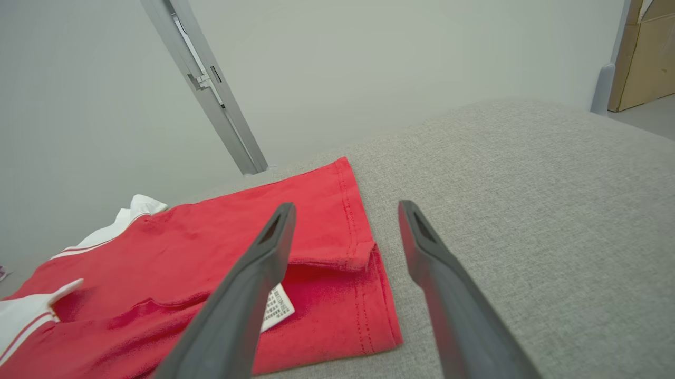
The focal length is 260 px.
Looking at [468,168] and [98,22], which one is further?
[98,22]

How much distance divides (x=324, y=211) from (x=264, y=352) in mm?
126

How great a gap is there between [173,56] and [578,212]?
686 millimetres

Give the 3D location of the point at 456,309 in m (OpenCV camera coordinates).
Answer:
(0.030, 0.030, 0.065)

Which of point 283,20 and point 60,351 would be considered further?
point 283,20

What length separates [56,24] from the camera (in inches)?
18.34

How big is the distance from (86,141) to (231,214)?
58.3 centimetres

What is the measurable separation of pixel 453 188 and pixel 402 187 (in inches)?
1.77

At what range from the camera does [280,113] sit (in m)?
0.624

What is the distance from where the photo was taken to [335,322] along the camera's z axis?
0.158 meters

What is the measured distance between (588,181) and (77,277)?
1.663 feet

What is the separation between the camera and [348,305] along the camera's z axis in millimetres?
164

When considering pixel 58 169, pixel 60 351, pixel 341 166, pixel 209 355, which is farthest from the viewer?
pixel 58 169

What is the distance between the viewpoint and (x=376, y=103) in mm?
639

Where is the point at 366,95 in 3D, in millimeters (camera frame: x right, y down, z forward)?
(70, -224, 624)

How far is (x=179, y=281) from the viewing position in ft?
0.735

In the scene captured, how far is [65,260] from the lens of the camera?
31.4cm

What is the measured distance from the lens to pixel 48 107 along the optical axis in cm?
54.2

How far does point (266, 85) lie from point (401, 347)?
1.898ft

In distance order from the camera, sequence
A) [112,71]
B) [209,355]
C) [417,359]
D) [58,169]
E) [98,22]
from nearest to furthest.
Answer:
1. [209,355]
2. [417,359]
3. [98,22]
4. [112,71]
5. [58,169]

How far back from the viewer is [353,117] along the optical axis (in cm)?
64.9

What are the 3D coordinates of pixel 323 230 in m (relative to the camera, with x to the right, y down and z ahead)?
(-0.012, 0.037, 0.228)

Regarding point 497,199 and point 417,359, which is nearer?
point 417,359
